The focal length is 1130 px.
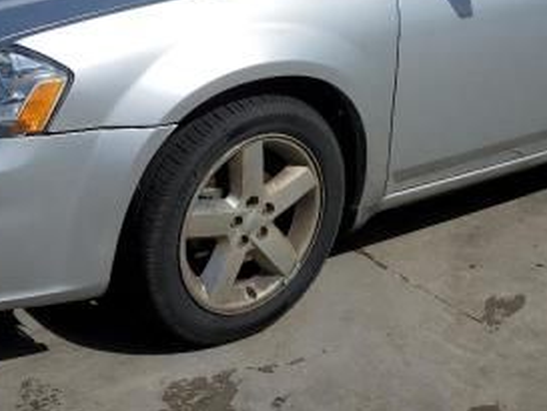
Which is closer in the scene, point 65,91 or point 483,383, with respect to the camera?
point 65,91

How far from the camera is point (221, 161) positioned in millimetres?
3069

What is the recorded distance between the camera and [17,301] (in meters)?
2.89

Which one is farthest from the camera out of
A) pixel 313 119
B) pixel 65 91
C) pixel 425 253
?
pixel 425 253

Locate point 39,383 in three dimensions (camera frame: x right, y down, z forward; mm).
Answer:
(-626, 473, 3096)

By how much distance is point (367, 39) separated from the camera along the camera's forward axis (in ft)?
10.9

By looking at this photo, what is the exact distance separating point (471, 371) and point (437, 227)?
3.42 ft

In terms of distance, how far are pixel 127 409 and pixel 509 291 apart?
1474mm

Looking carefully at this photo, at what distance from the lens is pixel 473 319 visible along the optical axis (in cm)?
365

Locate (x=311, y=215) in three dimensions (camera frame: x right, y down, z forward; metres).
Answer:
(0.11, 0.03, 3.39)

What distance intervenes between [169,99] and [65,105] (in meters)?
0.27

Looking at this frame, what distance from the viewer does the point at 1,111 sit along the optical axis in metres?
2.72

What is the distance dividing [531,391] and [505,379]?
8 centimetres

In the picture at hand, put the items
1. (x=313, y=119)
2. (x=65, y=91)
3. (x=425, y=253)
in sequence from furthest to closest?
1. (x=425, y=253)
2. (x=313, y=119)
3. (x=65, y=91)

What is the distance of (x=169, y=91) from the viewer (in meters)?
2.87

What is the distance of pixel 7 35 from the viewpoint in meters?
2.75

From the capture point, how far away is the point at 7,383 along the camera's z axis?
3090 mm

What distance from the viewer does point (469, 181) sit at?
155 inches

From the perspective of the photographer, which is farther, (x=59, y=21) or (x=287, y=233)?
(x=287, y=233)

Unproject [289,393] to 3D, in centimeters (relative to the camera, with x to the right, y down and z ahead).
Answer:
(4, 51, 315)

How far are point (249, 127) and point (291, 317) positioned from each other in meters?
0.73

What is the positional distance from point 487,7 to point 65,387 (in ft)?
5.80

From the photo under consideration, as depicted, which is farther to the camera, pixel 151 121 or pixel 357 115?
pixel 357 115
